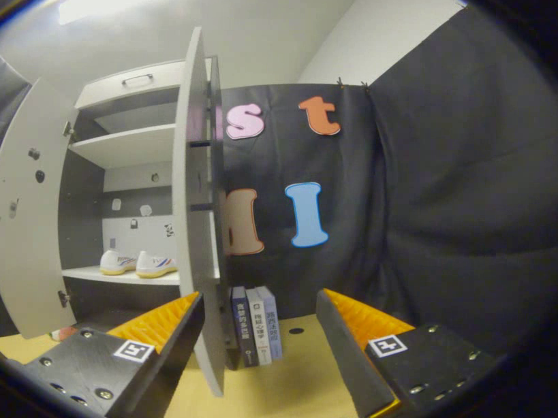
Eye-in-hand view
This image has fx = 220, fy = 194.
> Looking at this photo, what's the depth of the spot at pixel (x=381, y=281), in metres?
0.957 m.
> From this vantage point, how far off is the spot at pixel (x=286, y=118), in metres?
1.022 m.
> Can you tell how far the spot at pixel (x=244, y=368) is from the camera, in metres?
0.450 m.
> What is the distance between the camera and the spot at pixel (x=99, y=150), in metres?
0.531 m.
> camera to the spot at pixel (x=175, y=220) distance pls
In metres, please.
0.226 m.
